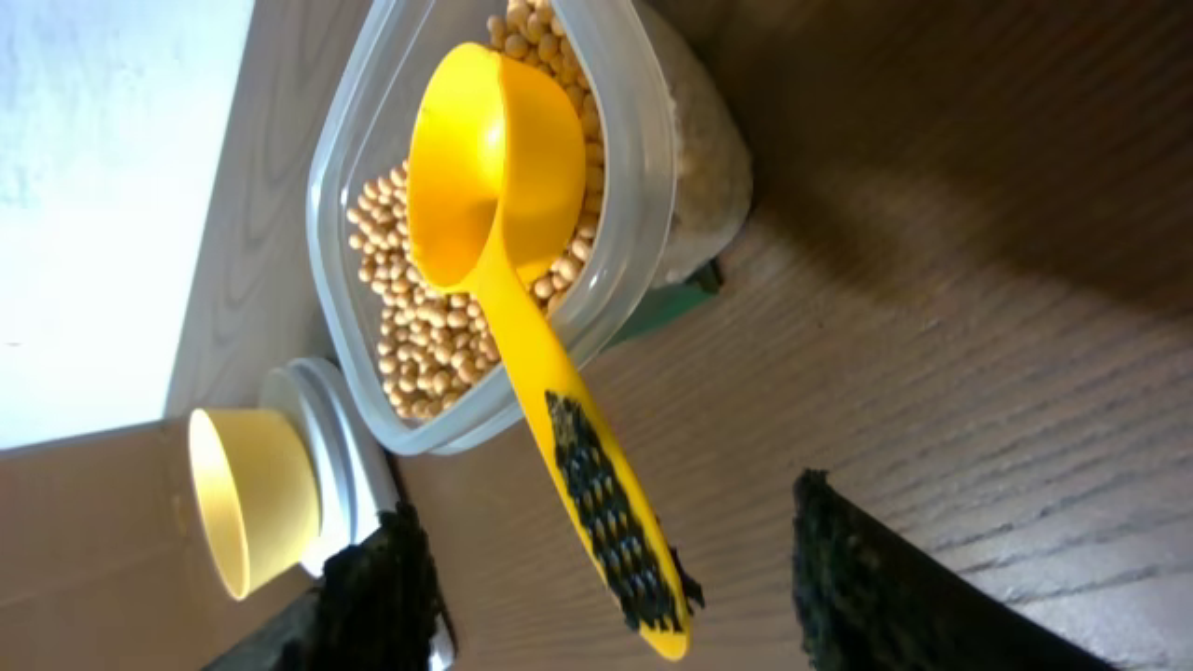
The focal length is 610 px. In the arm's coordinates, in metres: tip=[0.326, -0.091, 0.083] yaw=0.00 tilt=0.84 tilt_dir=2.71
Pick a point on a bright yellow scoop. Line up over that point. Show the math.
Bright yellow scoop: at (474, 99)
Spot straight below the gripper: (659, 522)
Gap right in the image ≈ -0.084 m
Gap up in the image ≈ 0.091 m
Image right, in the arm's axes = (cos(yaw), sin(yaw)) = (cos(0.00), sin(0.00)) = (1.000, 0.000)
Image up, in the arm's axes = (-sin(yaw), cos(yaw)) = (0.000, 1.000)
Move = gap right × image right + gap up × image up = -0.084 × (1.000, 0.000) + 0.091 × (0.000, 1.000) = (-0.084, 0.091) m
Goal = tip + move = (0.326, -0.091) + (-0.084, 0.091) = (0.242, 0.000) m
Distance to move = √((-0.084)² + 0.091²) = 0.124 m
Already lined up (within 0.02 m)? 0.124 ≥ 0.02, so no
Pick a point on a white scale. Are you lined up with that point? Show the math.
White scale: at (304, 390)
Spot straight below the gripper: (659, 522)
Gap right in the image ≈ -0.322 m
Gap up in the image ≈ -0.033 m (as if seen from straight overhead; perspective puts the point's pixel above the landing spot)
Image right, in the arm's axes = (cos(yaw), sin(yaw)) = (cos(0.00), sin(0.00)) = (1.000, 0.000)
Image up, in the arm's axes = (-sin(yaw), cos(yaw)) = (0.000, 1.000)
Move = gap right × image right + gap up × image up = -0.322 × (1.000, 0.000) + (-0.033) × (0.000, 1.000) = (-0.322, -0.033) m
Goal = tip + move = (0.326, -0.091) + (-0.322, -0.033) = (0.004, -0.124) m
Distance to move = √((-0.322)² + (-0.033)²) = 0.324 m
Lined up (within 0.02 m)? 0.324 ≥ 0.02, so no
